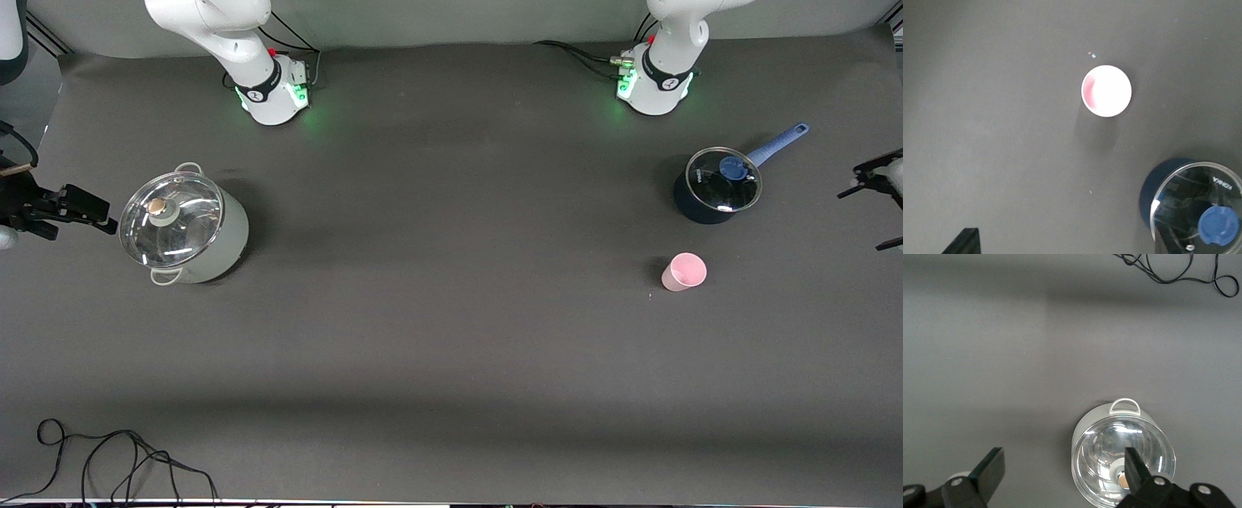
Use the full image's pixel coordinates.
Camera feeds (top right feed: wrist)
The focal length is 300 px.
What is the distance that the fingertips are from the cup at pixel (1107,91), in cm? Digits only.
31.8
